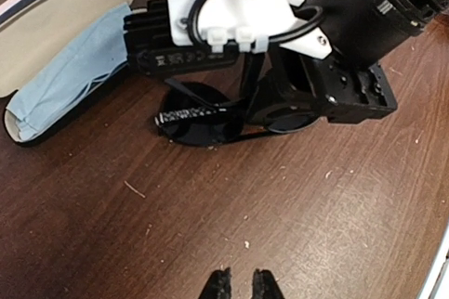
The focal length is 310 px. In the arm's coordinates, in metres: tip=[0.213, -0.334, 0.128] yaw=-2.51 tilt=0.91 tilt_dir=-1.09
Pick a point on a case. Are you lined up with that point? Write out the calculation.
Case: pixel (0, 56)
Going straight down, the gripper lands at: (208, 275)
Gap right in the image ≈ -0.166 m
Gap up in the image ≈ 0.126 m
Image right, in the arm's axes = (cos(yaw), sin(yaw)) = (cos(-2.51), sin(-2.51)) = (-0.807, -0.590)
Image up, in the arm's axes = (-sin(yaw), cos(yaw)) = (0.590, -0.807)
Move = gap right * image right + gap up * image up = -0.166 * (-0.807, -0.590) + 0.126 * (0.590, -0.807) = (0.208, -0.004) m
New position = tip + move = (0.213, -0.334) + (0.208, -0.004) = (0.421, -0.338) m
Length of the move = sqrt(0.208^2 + (-0.004)^2) = 0.208 m
Lined up (within 0.02 m)? 0.208 >= 0.02, so no
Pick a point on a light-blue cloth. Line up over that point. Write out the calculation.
Light-blue cloth: pixel (95, 54)
Going straight down, the gripper lands at: (208, 275)
Gap right in the image ≈ -0.103 m
Gap up in the image ≈ 0.157 m
Image right, in the arm's axes = (cos(yaw), sin(yaw)) = (cos(-2.51), sin(-2.51)) = (-0.807, -0.590)
Image up, in the arm's axes = (-sin(yaw), cos(yaw)) = (0.590, -0.807)
Move = gap right * image right + gap up * image up = -0.103 * (-0.807, -0.590) + 0.157 * (0.590, -0.807) = (0.176, -0.066) m
New position = tip + move = (0.213, -0.334) + (0.176, -0.066) = (0.389, -0.400) m
Length of the move = sqrt(0.176^2 + (-0.066)^2) = 0.188 m
Lined up before the move (within 0.02 m)? 0.188 >= 0.02, so no
